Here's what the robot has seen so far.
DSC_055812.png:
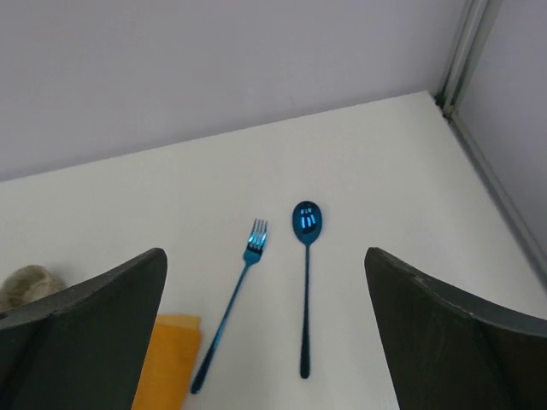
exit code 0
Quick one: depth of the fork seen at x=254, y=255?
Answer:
0.428 metres.
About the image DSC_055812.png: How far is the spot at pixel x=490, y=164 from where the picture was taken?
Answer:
0.467 metres.
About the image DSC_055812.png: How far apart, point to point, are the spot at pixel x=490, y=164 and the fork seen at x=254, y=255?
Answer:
0.354 metres.
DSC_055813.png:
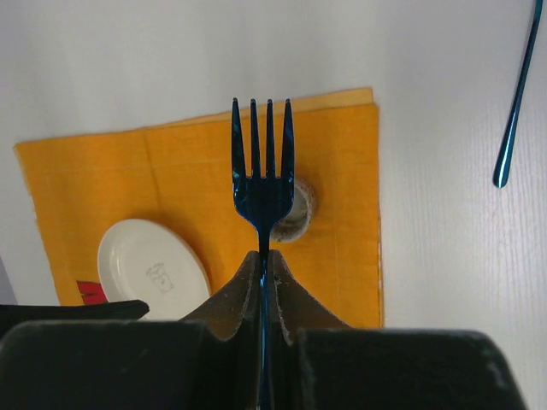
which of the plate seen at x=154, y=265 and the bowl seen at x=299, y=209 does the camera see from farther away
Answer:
The plate.
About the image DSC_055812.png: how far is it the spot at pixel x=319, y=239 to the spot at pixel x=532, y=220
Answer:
0.261 metres.
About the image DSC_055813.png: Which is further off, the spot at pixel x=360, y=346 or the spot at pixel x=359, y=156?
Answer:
The spot at pixel x=359, y=156.
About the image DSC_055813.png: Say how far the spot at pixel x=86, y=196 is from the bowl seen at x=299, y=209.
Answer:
0.341 metres.
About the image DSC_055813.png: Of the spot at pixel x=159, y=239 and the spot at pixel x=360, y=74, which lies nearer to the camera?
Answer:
The spot at pixel x=360, y=74.
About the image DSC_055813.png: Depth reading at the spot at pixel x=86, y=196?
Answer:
0.508 metres.
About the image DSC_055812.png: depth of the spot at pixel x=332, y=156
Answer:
0.496 metres.
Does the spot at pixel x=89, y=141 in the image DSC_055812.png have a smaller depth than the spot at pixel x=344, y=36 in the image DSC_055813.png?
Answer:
No.
